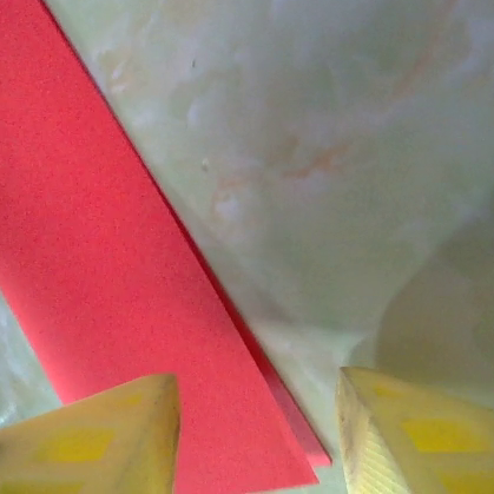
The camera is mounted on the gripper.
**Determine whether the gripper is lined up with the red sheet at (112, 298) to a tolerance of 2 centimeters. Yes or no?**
no

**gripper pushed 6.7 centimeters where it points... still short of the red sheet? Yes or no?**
no

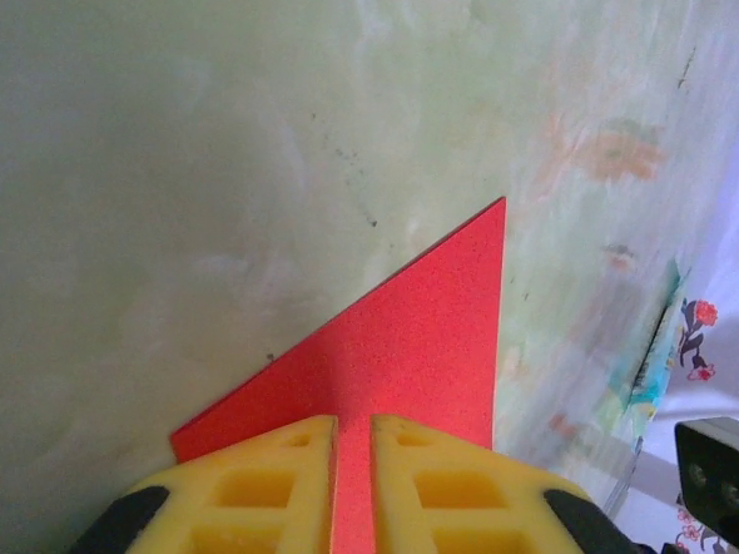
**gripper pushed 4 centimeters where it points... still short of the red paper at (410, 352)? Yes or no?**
no

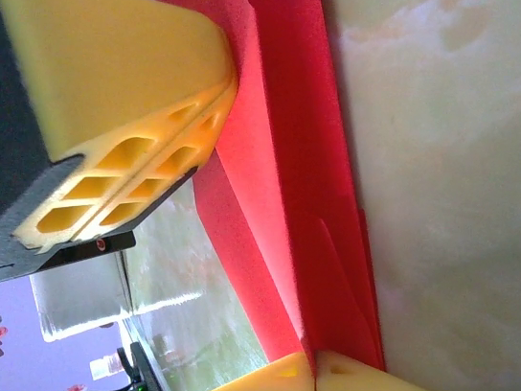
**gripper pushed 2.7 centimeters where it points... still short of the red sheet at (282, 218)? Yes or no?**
no

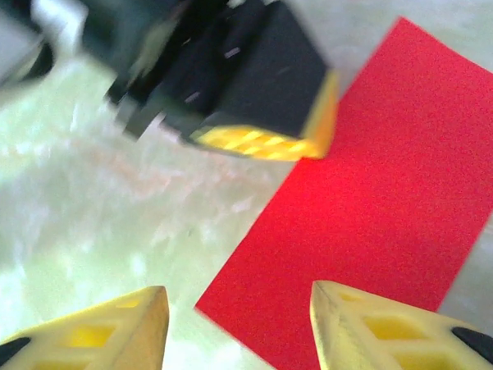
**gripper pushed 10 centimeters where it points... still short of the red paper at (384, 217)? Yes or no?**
no

